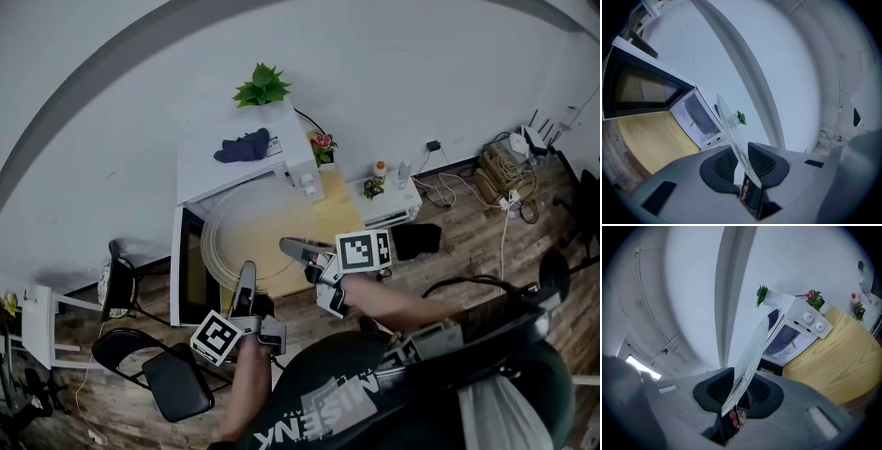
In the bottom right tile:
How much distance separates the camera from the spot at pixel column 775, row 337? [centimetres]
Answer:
61.4 centimeters
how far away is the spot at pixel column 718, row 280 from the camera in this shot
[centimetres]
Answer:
41.5 centimeters
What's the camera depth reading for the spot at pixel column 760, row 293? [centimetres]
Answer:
31.8 centimeters
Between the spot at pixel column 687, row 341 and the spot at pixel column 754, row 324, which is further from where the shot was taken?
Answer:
The spot at pixel column 687, row 341
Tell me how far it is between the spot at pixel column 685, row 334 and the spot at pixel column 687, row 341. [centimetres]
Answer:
47.8 centimeters
